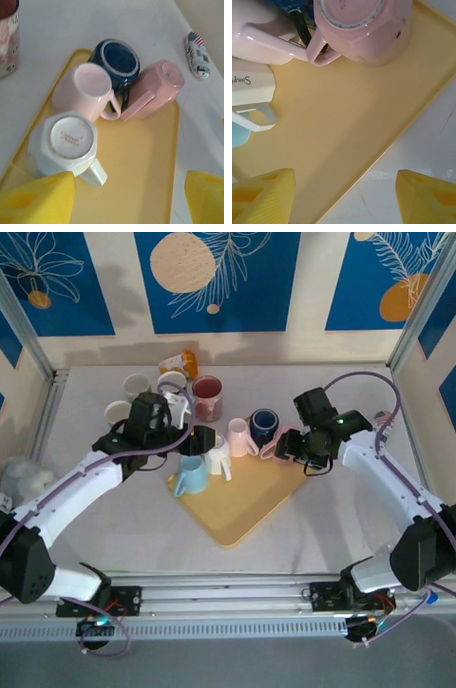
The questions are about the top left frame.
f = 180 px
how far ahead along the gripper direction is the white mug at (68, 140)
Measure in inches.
3.5 in

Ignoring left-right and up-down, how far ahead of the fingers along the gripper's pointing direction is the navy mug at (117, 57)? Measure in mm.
245 mm

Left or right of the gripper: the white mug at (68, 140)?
Left

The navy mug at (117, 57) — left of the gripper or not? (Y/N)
Y

